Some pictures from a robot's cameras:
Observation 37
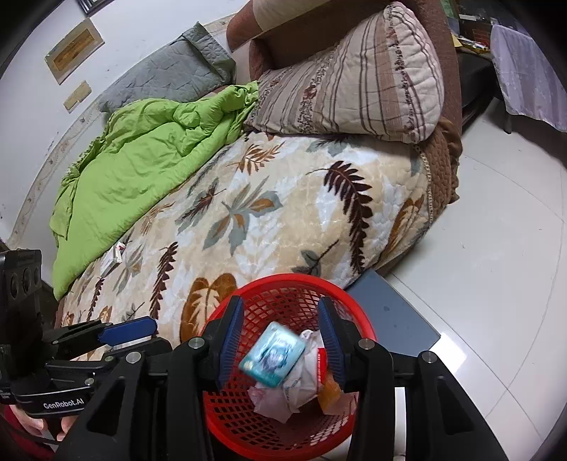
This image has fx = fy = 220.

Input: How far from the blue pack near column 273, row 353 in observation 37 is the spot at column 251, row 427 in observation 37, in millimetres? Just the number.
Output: 104
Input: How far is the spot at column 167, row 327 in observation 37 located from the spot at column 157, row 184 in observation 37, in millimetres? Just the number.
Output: 553
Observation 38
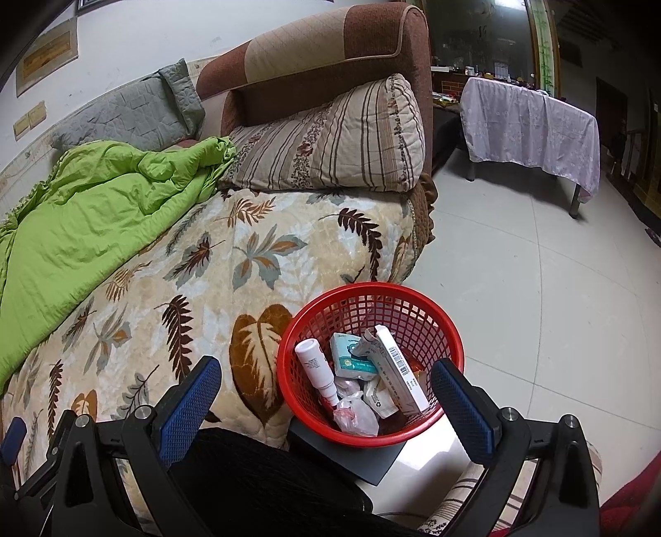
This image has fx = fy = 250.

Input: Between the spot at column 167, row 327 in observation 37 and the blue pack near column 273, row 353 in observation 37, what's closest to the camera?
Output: blue pack near column 273, row 353 in observation 37
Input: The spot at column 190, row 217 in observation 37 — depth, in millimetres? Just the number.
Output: 470
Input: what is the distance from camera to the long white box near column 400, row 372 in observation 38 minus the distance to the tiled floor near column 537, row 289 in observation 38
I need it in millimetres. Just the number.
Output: -510
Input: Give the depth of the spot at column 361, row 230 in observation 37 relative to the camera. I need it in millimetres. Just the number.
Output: 310
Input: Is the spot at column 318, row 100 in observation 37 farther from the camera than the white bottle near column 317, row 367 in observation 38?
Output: yes
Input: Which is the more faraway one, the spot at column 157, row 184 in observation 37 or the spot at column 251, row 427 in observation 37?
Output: spot at column 157, row 184 in observation 37
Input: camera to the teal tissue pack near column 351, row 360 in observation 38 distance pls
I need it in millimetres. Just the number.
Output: 315
